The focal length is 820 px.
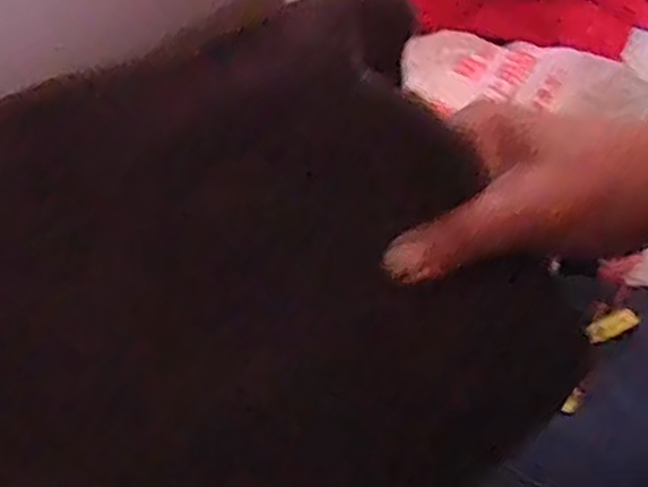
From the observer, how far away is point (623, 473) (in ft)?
2.18

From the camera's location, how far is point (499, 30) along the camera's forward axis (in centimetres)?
85.8

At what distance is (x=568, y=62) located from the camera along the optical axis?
709 mm

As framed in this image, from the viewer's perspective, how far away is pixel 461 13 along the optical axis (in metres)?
0.85

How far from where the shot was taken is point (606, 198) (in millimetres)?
323
